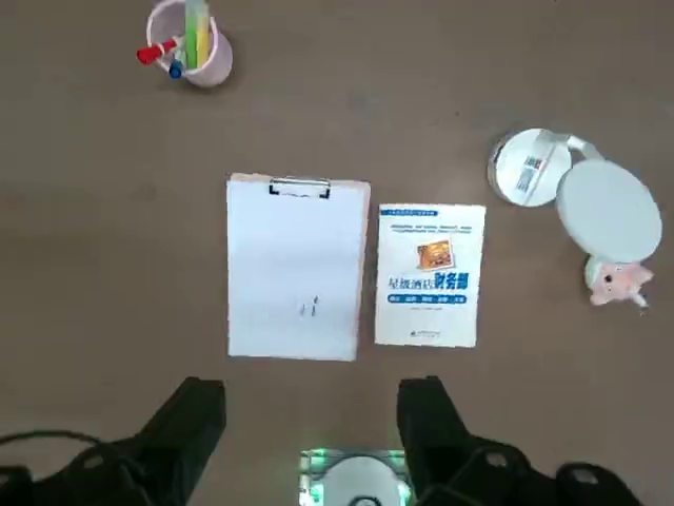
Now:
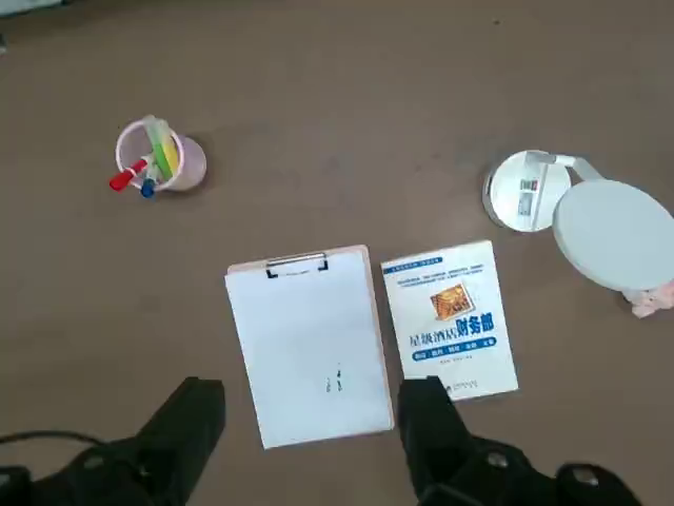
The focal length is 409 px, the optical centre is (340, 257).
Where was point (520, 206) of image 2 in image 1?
[520, 180]
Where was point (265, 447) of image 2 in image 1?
[230, 354]
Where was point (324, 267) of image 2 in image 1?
[326, 195]
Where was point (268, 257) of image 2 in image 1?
[272, 174]
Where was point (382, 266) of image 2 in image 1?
[381, 207]
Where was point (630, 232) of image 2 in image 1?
[620, 212]
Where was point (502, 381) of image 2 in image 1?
[462, 337]
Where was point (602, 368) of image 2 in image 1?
[550, 344]
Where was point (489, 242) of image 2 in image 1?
[483, 208]
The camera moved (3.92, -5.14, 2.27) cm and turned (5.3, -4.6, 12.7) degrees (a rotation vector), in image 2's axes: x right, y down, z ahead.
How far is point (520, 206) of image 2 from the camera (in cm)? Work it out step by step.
Match in image 1: (520, 180)
Lens distortion: small
With the camera's turn undone = (520, 180) rotated by (-5.3, 4.6, -12.7) degrees = (539, 174)
Parallax in y = 174 - 206 = -32 px
Pixels from centre = 174 - 257 = -83 px
Depth = (focal length * move down - pixels from centre * move ahead) / parallax = (409 * (-5.14) - (-83) * 2.27) / (-32) = (-2102.26 - (-188.41)) / (-32) = -1913.85 / (-32) = 59.8 cm
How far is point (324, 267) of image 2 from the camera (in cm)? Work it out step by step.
Match in image 1: (326, 195)
Lens distortion: small
With the camera's turn undone = (326, 195) rotated by (-5.3, 4.6, -12.7) degrees = (350, 234)
Parallax in y = 234 - 267 = -33 px
Pixels from centre = 234 - 257 = -23 px
Depth = (focal length * move down - pixels from centre * move ahead) / parallax = (409 * (-5.14) - (-23) * 2.27) / (-33) = (-2102.26 - (-52.21)) / (-33) = -2050.05 / (-33) = 62.1 cm
